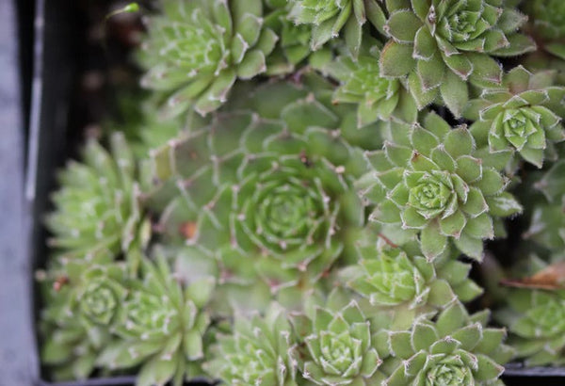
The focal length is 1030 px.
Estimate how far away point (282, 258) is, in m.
0.246
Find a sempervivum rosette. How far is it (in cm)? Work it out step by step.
Position in the image: (265, 189)
Edge pixels: (193, 274), (338, 106)
Span in the image = sqrt((338 - 193)**2 + (274 - 106)**2) = 222 px
Physical span ~ 5.3 cm
Depth = focal length * physical span / span in the image = 1030 * 5.3 / 222 = 24.6 cm
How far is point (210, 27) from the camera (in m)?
0.239
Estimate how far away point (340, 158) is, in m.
0.241
